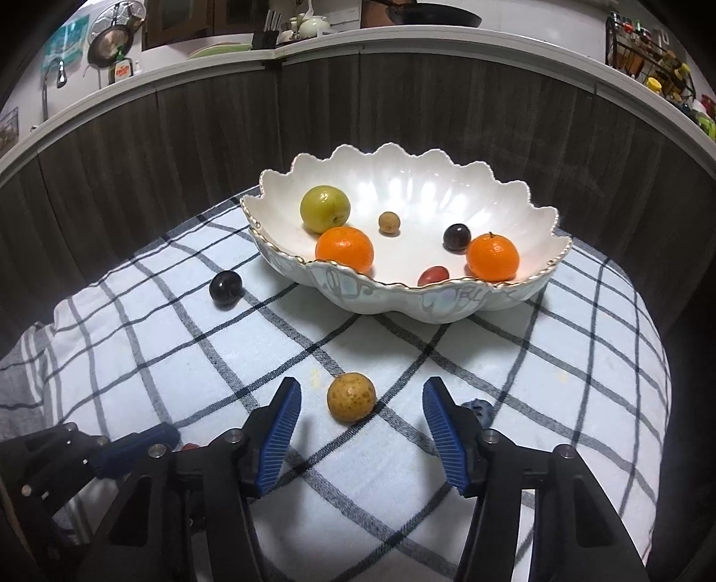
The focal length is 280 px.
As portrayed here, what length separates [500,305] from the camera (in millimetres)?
163

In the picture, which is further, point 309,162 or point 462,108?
point 462,108

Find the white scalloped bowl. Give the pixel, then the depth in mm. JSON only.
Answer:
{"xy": [515, 197], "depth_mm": 251}

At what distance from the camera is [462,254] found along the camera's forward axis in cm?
24.9

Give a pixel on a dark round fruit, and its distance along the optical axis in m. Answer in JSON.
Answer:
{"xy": [458, 237], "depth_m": 0.241}

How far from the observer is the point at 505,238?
0.665 ft

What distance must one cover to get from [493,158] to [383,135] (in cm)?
30.5

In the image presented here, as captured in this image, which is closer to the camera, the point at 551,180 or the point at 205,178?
the point at 551,180

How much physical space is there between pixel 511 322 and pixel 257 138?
3.279 ft

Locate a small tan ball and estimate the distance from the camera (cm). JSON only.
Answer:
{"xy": [388, 223], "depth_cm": 25.8}

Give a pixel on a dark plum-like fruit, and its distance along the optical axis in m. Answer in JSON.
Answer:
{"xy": [226, 288], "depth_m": 0.195}

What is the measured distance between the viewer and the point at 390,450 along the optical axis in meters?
0.13

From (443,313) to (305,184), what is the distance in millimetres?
222

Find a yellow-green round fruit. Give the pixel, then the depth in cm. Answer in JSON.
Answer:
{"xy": [324, 209], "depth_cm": 23.6}

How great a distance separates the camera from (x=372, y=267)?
0.23 metres

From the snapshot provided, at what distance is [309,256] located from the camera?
236 millimetres

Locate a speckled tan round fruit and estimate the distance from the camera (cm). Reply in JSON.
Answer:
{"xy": [351, 397], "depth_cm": 13.4}

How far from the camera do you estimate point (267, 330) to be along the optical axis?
190 millimetres

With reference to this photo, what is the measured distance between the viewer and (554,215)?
19.9 cm

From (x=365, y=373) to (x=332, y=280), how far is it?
6.4 centimetres

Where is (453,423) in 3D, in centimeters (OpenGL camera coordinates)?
(3.0, -3.7, -8.1)

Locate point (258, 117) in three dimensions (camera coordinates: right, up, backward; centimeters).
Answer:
(-36.6, 67.9, -75.0)

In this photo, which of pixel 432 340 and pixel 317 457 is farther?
pixel 432 340
